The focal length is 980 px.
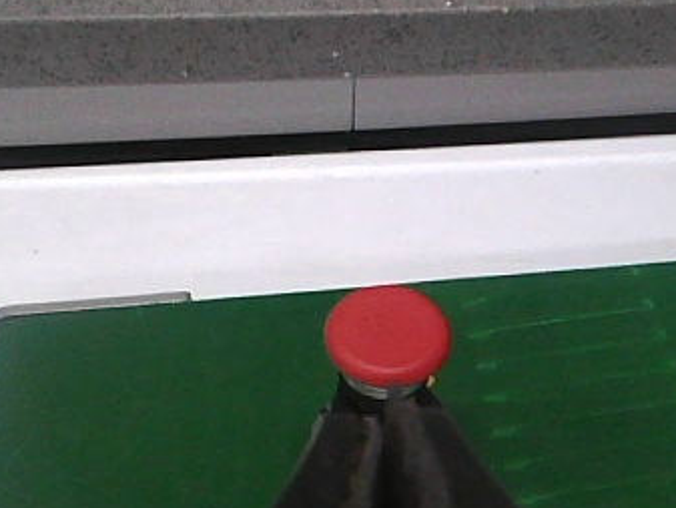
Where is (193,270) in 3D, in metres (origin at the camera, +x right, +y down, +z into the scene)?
(-0.073, 0.008, 0.501)

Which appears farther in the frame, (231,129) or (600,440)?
(231,129)

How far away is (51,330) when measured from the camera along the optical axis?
1.275 feet

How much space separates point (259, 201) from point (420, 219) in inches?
3.45

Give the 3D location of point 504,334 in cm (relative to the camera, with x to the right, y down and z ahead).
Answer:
(6.6, 3.2, 39.0)

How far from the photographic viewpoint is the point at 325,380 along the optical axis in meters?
0.374

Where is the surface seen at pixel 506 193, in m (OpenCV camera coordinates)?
(0.093, -0.033, 0.541)

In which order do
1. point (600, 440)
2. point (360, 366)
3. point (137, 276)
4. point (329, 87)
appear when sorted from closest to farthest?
point (360, 366)
point (600, 440)
point (137, 276)
point (329, 87)

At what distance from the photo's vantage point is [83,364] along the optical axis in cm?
37.9

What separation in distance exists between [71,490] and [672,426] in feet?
0.713

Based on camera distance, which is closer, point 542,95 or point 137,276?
point 137,276

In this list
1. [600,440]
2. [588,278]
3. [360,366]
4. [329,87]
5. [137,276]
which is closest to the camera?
[360,366]

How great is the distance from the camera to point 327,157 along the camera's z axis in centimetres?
55.9

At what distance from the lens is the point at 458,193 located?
540 millimetres

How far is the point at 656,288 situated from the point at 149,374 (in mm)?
208

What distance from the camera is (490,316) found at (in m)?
0.395

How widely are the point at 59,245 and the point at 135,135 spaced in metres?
0.079

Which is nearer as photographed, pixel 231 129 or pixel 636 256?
pixel 636 256

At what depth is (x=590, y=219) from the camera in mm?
528

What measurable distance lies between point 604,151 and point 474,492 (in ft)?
1.642

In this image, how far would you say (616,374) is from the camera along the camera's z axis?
37.7 centimetres

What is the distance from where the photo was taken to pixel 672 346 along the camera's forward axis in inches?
15.21

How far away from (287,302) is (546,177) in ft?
0.700
